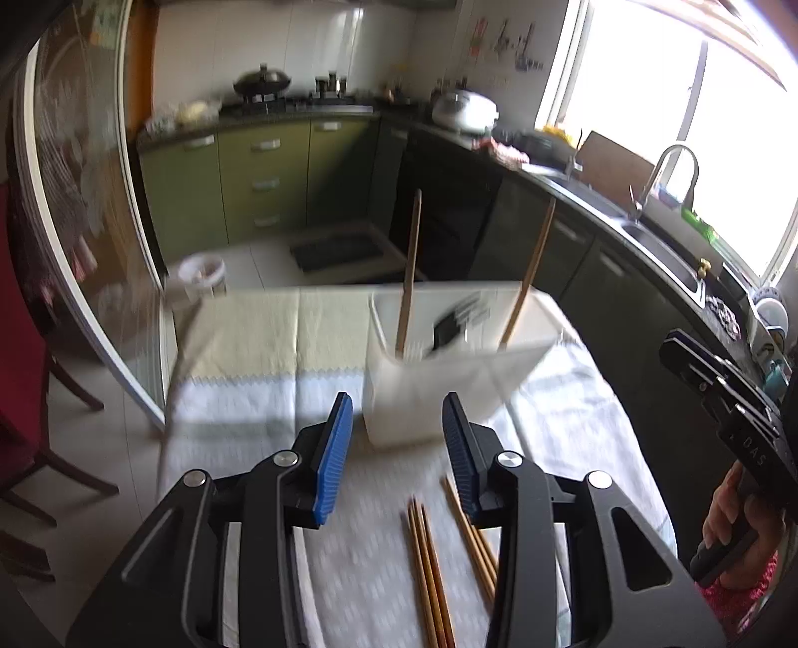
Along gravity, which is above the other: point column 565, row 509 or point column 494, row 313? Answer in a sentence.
It's point column 565, row 509.
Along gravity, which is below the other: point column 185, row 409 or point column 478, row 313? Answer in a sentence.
It's point column 185, row 409.
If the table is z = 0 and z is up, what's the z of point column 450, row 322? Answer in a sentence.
Its height is 5.2 in.
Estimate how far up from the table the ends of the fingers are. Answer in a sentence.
The tips are 7.0 in up.
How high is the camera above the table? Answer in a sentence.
The camera is at 11.6 in.
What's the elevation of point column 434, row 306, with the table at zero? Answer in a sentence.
Its height is 5.6 in.
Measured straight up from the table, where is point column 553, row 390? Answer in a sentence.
Its height is 0.0 in.
